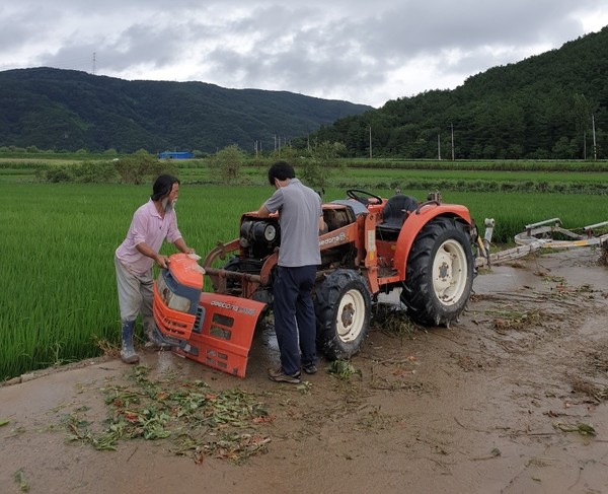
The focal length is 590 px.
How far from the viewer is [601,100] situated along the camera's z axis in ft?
174

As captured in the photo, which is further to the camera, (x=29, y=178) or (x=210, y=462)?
(x=29, y=178)

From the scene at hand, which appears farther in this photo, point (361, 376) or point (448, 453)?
point (361, 376)

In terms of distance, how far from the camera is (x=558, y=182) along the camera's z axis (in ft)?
87.6

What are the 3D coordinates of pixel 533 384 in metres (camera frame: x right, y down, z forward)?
(1.60, 0.96, 4.11)

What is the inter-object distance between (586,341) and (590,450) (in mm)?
2204

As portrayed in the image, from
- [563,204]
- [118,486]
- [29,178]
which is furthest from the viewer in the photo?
[29,178]

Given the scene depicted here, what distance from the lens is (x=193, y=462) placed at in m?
2.98

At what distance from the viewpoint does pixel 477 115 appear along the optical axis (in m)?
56.7

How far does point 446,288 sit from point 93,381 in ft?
10.9

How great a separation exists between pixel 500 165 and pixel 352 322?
38514 millimetres

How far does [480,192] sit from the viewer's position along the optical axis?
24125 millimetres

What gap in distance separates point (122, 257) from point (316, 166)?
76.7 feet

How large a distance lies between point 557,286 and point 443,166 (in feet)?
118

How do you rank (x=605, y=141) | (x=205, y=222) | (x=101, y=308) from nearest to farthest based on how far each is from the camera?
(x=101, y=308), (x=205, y=222), (x=605, y=141)

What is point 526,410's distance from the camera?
12.0ft

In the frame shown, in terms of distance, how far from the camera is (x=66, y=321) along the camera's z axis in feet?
15.6

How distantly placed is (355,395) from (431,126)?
6080cm

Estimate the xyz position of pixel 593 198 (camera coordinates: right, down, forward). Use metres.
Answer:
(9.19, -1.54, 18.67)

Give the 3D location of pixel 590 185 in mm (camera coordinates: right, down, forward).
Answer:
(12349, -2667, 25359)

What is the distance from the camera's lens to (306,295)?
4121 millimetres

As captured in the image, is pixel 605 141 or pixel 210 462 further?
pixel 605 141

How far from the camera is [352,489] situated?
2.76m
